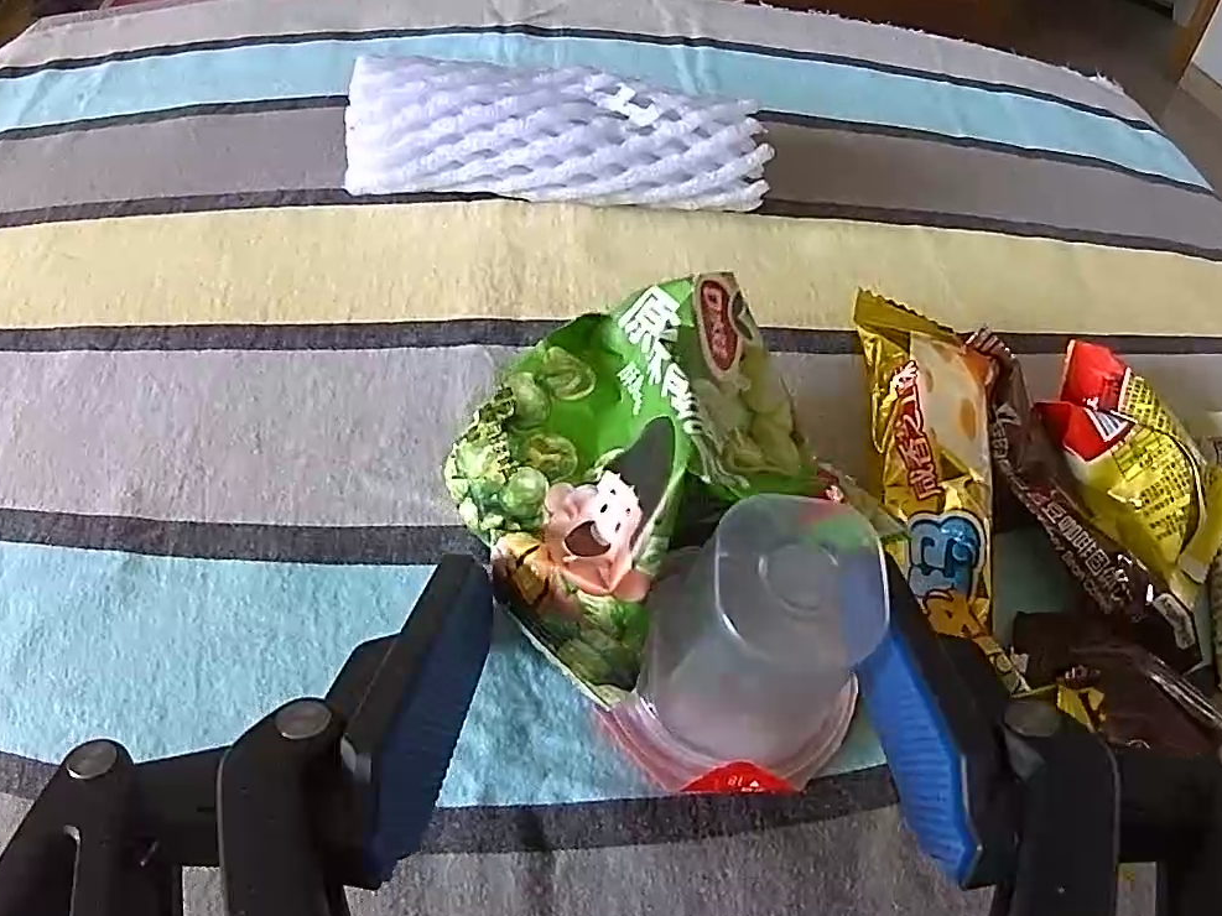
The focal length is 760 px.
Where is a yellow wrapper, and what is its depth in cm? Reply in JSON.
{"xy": [930, 384], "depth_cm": 14.5}
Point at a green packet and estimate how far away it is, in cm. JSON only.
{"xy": [607, 446], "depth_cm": 11.9}
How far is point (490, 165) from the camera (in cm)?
18.0
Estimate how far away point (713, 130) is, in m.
0.18
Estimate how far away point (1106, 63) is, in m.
1.90
